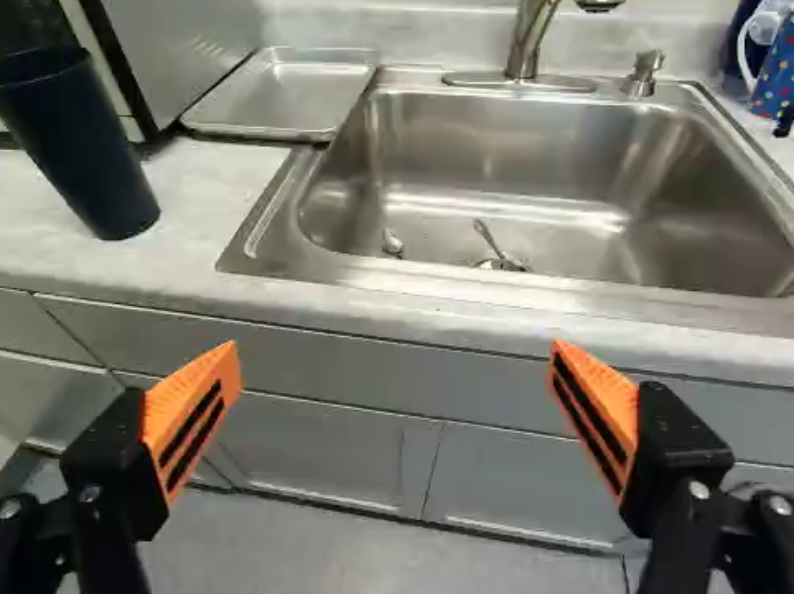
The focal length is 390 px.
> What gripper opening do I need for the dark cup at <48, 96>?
Roughly 0.080 m.
